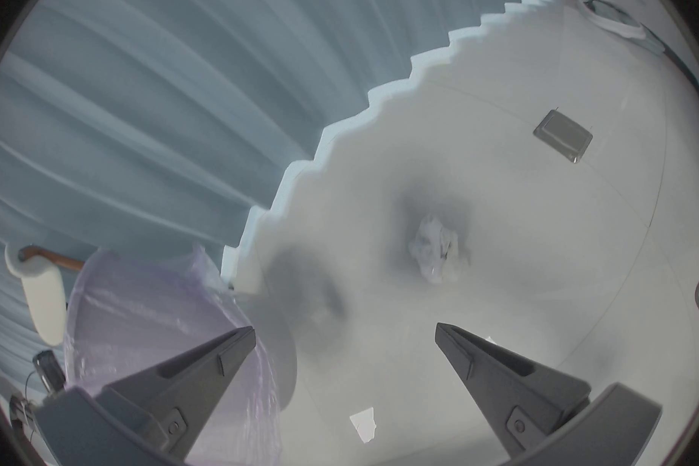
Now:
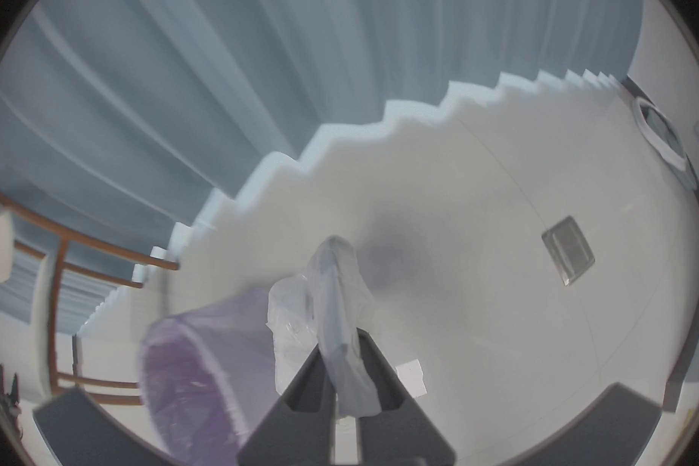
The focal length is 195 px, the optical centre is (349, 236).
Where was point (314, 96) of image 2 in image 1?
[310, 107]
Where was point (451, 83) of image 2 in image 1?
[412, 57]
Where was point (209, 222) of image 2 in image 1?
[252, 237]
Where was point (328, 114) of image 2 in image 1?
[325, 118]
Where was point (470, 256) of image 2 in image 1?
[480, 172]
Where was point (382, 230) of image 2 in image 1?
[399, 183]
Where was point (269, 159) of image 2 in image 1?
[290, 169]
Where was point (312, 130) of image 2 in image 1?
[317, 134]
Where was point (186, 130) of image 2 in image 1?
[218, 159]
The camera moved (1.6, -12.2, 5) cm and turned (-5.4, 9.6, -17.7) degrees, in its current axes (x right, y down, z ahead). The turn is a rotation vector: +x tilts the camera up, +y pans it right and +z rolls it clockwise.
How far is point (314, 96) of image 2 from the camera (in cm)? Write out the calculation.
Same point in image 1: (310, 107)
Lens distortion: too large to triangulate
Depth by eye: about 41.5 cm
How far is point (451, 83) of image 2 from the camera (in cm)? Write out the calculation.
Same point in image 1: (412, 57)
Lens distortion: too large to triangulate
Depth by eye: about 45.0 cm
